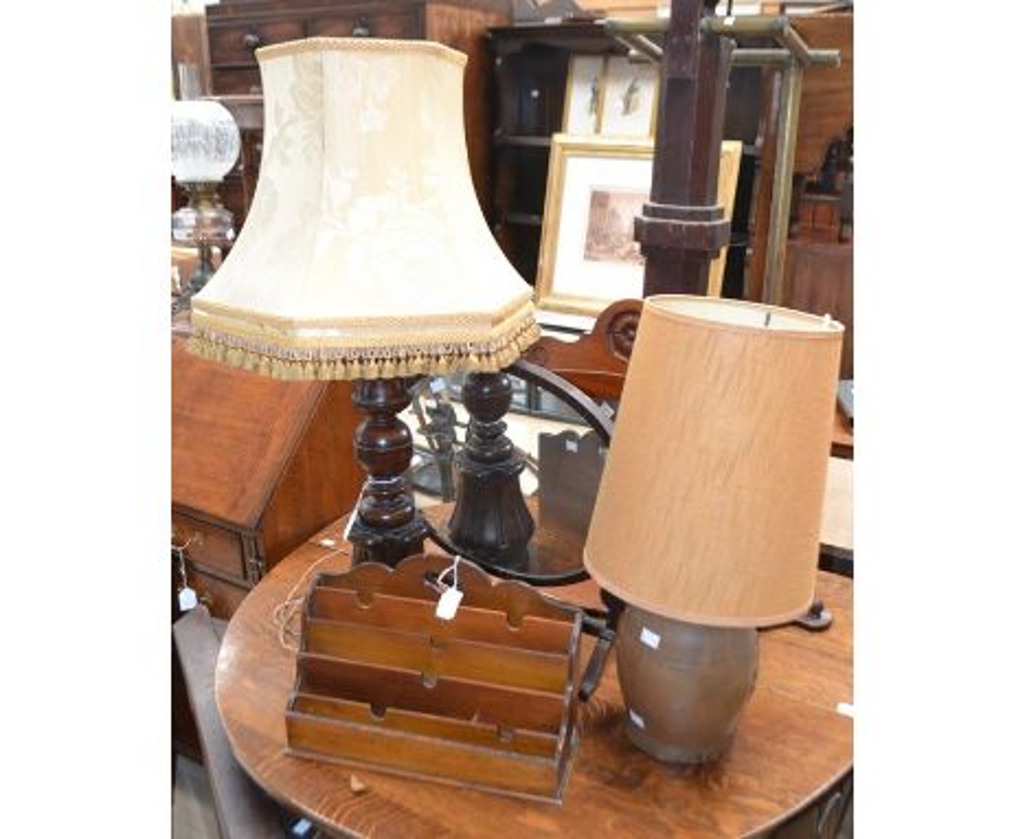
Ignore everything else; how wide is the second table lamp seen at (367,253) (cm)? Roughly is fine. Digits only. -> 35
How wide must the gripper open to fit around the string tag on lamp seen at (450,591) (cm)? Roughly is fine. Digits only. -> 3
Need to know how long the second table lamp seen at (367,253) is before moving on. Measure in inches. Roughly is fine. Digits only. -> 24
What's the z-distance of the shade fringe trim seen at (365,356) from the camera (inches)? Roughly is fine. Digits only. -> 53
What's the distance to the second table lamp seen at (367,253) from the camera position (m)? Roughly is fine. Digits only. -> 1.33
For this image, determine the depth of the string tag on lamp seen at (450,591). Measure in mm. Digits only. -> 1345
